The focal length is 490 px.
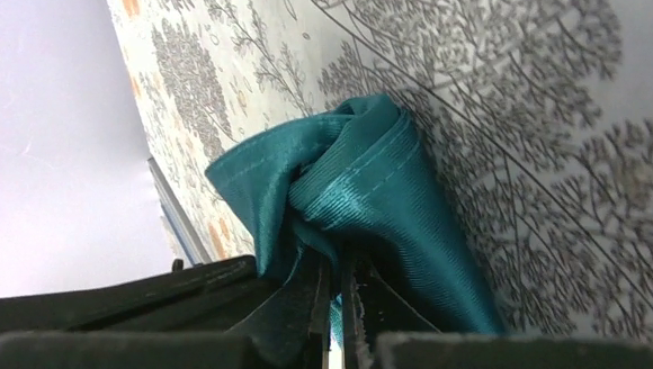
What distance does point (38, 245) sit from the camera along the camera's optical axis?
25.86 inches

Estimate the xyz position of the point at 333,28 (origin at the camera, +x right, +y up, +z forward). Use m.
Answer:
(0.002, 0.041, 0.129)

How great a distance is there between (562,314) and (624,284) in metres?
0.017

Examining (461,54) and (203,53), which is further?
(203,53)

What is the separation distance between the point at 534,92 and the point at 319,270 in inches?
2.34

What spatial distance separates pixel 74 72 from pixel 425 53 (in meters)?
0.571

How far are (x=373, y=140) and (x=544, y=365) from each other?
78 mm

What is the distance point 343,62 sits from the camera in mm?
130

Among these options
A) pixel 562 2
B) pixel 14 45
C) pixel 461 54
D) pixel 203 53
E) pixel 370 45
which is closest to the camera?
pixel 562 2

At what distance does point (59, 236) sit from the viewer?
2.186 ft

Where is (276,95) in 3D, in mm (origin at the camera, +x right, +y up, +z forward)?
(-18, 33, 181)

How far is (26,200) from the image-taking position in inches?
24.28

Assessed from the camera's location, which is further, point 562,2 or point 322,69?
point 322,69

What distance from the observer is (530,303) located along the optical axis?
0.098 meters

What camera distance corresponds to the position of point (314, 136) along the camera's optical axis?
0.115m

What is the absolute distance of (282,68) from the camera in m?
0.168

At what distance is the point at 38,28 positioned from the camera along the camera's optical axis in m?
0.527

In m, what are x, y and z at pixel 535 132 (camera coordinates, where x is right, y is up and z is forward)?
(0.036, 0.009, 0.082)

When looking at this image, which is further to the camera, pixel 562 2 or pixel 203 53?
pixel 203 53

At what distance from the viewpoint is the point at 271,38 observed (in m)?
0.167

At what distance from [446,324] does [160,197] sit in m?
0.645

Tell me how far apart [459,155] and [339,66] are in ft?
0.157

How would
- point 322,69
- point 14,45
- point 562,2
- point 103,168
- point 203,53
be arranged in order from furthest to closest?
point 103,168 → point 14,45 → point 203,53 → point 322,69 → point 562,2
